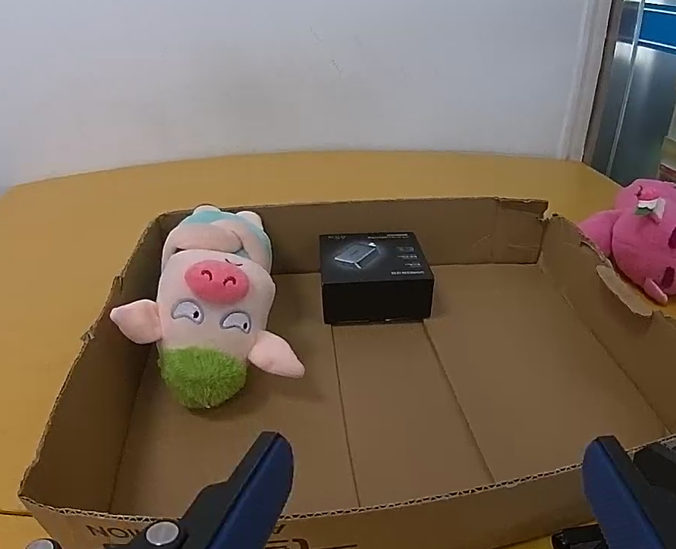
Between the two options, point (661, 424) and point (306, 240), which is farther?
point (306, 240)

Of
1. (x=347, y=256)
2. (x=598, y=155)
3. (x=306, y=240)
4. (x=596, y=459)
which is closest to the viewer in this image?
(x=596, y=459)

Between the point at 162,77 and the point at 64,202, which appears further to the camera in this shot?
the point at 162,77

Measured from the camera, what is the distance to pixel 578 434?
0.980 feet

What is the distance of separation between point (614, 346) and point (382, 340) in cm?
21.6

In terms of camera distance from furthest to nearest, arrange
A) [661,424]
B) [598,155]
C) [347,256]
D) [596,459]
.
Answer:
[598,155]
[347,256]
[661,424]
[596,459]

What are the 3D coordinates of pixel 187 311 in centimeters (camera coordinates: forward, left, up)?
(30.8, 10.4, -2.3)

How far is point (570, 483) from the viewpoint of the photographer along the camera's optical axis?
19.4 cm

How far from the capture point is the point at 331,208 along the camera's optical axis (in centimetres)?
48.1

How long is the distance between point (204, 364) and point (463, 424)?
0.188 metres

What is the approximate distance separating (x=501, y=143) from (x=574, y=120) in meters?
0.199

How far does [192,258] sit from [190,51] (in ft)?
2.231

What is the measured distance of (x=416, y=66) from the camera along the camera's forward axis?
88.5 centimetres

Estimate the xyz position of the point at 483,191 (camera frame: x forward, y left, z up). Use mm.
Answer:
(761, -244, 145)

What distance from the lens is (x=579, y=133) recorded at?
98.1 cm

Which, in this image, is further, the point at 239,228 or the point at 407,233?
the point at 407,233

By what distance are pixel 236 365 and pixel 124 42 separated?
0.789 metres

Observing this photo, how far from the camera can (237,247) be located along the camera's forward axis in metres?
0.368

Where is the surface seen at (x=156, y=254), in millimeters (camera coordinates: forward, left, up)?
(432, 178, 22)

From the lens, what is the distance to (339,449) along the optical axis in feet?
0.983

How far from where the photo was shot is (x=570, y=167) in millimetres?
950

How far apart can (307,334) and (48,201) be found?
660 millimetres

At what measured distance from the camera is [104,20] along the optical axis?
2.448 feet
